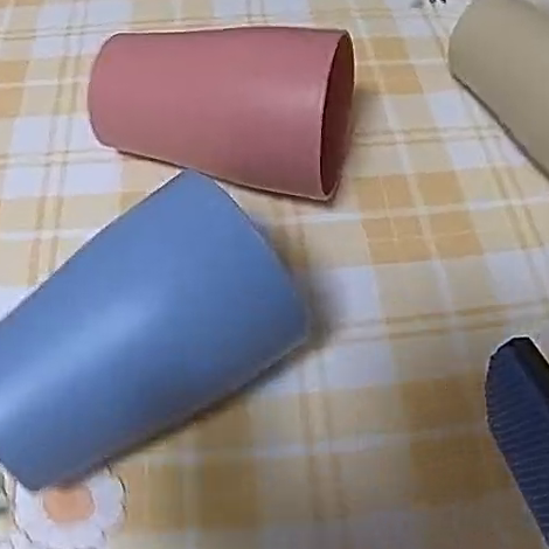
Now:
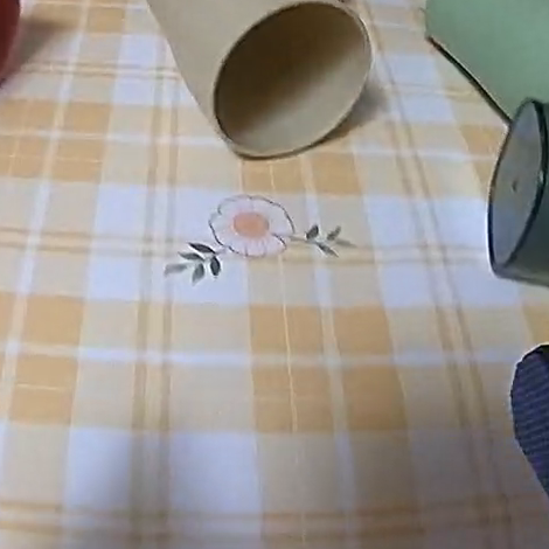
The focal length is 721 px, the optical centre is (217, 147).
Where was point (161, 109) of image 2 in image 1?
[498, 170]
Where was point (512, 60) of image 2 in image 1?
out of view
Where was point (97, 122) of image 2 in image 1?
[451, 192]
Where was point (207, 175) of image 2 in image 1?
out of view
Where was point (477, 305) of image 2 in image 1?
out of view
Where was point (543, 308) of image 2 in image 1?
out of view
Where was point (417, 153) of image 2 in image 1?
out of view
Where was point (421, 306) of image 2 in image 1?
out of view
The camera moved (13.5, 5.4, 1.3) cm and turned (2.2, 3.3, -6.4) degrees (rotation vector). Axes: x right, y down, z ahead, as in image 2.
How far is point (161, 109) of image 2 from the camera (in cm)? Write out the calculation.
In image 1: (498, 170)
Lens distortion: too large to triangulate
Depth by eye ≈ 31.5 cm
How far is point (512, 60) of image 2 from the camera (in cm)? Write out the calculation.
In image 1: out of view, so can't triangulate
Depth by eye ≈ 30.3 cm
